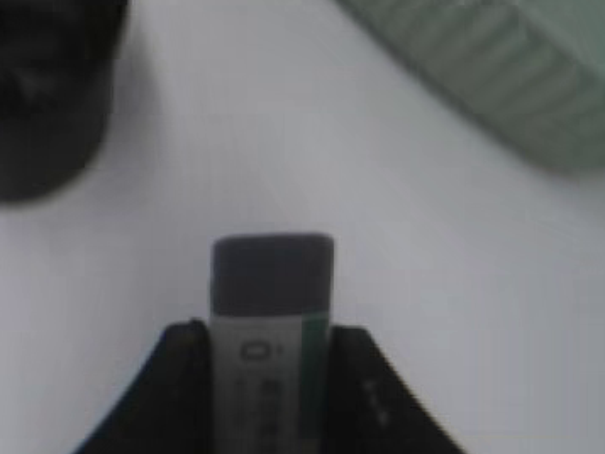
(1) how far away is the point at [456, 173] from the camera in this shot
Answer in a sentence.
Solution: The camera is separated from the point at [456, 173] by 14.6 in.
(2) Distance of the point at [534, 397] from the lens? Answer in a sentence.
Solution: The point at [534, 397] has a depth from the camera of 14.2 in.
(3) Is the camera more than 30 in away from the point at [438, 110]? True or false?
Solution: false
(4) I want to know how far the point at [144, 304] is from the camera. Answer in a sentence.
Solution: In this image, the depth of the point at [144, 304] is roughly 12.7 in.
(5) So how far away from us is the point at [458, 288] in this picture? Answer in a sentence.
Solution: From the lens, the point at [458, 288] is about 14.2 in away.
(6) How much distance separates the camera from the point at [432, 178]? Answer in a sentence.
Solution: The point at [432, 178] sits 14.4 in from the camera.
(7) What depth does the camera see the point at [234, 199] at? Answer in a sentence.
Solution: The camera sees the point at [234, 199] at a depth of 13.4 in.
